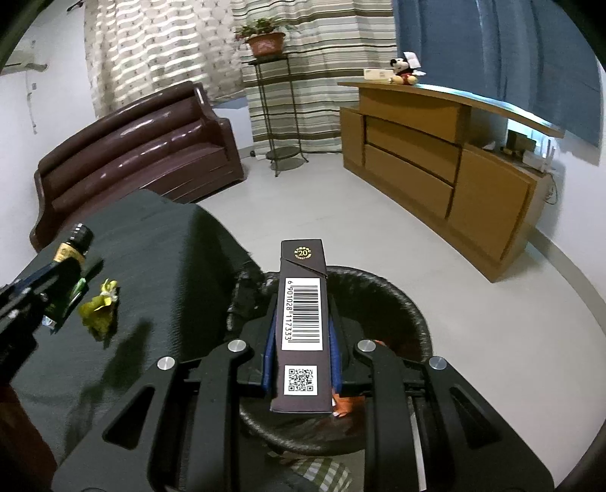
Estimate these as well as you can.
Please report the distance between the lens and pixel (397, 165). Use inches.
43.8
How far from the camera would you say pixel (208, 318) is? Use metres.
0.218
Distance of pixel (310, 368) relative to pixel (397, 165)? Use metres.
1.232
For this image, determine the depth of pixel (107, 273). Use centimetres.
21.6
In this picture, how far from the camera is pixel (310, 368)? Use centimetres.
7.6
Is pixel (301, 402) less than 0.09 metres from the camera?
yes
